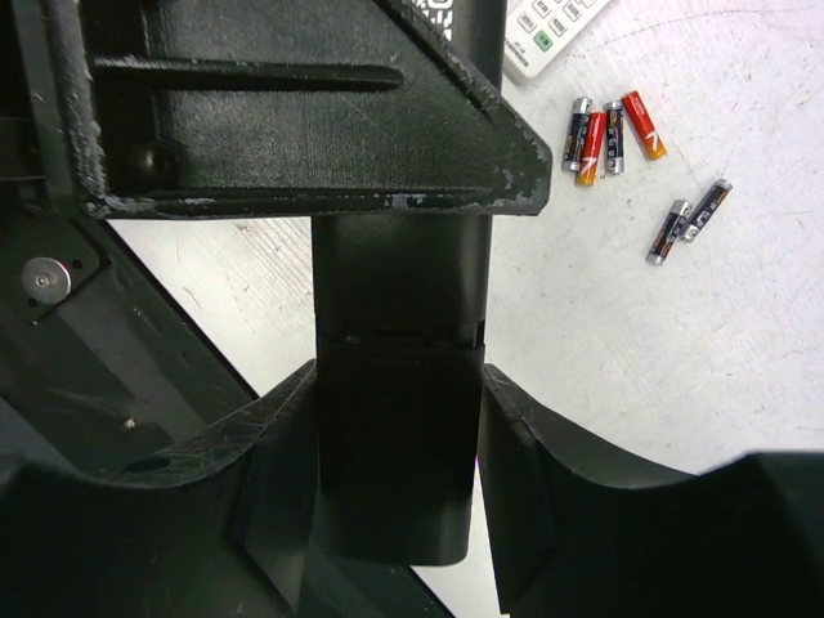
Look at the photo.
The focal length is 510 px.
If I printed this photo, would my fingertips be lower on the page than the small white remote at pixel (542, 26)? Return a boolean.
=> True
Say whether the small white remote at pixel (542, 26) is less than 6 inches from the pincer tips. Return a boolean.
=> False
